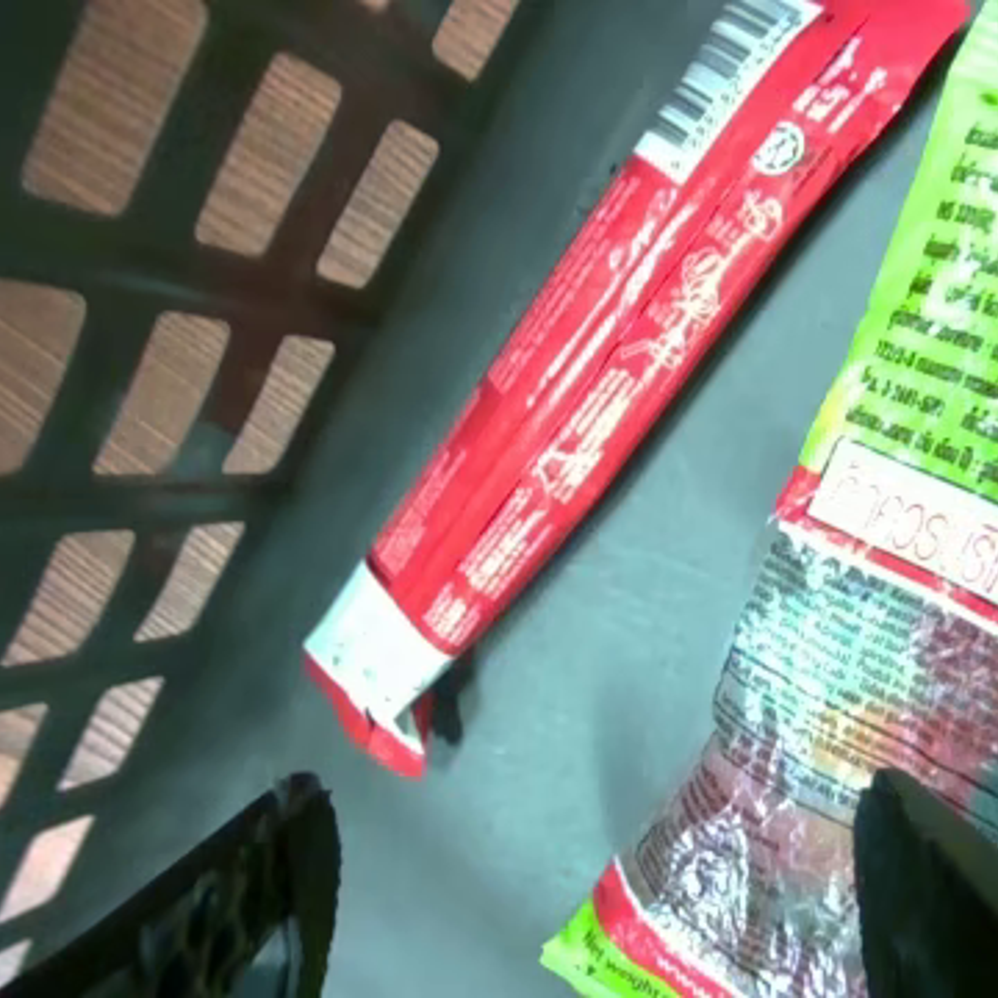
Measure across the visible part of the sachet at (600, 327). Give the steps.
Actual span ≈ 2.6 cm
Edges: (547, 289), (680, 385)
Span in pixels = √((680 − 547)² + (385 − 289)²) = 164 px
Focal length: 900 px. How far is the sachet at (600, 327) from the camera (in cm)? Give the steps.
Distance = focal length × actual span ÷ span in pixels = 900 × 2.6 ÷ 164 = 14.3 cm
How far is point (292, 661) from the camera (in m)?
0.17
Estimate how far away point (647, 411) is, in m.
0.15
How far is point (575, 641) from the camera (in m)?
0.16
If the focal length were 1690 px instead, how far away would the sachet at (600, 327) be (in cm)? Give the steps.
Distance = focal length × actual span ÷ span in pixels = 1690 × 2.6 ÷ 164 = 26.8 cm
